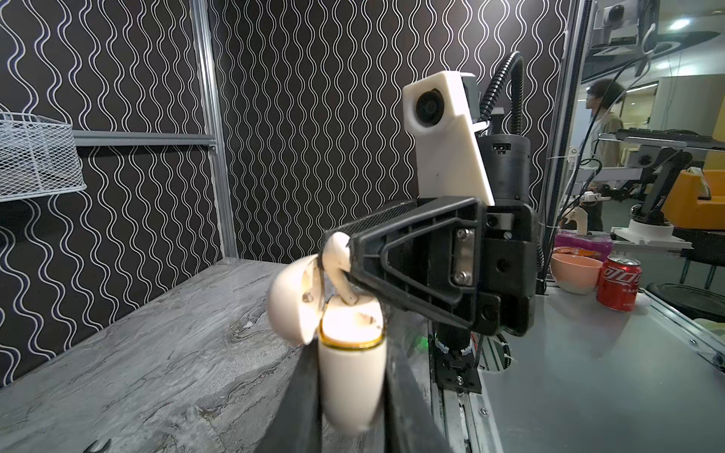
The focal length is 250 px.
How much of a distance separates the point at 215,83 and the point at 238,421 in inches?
34.98

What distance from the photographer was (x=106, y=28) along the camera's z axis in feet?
1.93

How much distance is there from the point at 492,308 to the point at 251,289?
711mm

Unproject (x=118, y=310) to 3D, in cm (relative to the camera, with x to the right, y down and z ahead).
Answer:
(-59.1, 22.9, 63.0)

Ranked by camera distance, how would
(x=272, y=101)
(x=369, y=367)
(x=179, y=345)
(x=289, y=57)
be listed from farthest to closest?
(x=272, y=101)
(x=289, y=57)
(x=179, y=345)
(x=369, y=367)

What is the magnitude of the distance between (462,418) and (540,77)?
0.70 m

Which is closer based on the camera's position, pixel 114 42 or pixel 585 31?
pixel 585 31

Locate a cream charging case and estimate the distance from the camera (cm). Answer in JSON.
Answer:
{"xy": [351, 376], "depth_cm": 7.0}

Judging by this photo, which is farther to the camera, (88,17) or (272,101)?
(272,101)

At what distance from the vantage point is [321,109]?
2.524 feet

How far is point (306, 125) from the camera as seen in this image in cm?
79.5

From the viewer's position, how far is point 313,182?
2.736 ft

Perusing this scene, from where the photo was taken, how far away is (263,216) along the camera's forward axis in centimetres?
92.5

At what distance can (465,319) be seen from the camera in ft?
0.44

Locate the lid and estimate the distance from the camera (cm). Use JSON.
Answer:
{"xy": [292, 302], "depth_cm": 7.5}

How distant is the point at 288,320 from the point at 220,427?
0.43 meters

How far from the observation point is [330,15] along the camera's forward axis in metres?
0.70

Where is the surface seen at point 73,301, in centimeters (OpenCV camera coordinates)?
(-61.2, 18.3, 54.8)

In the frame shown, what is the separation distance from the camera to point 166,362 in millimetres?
479
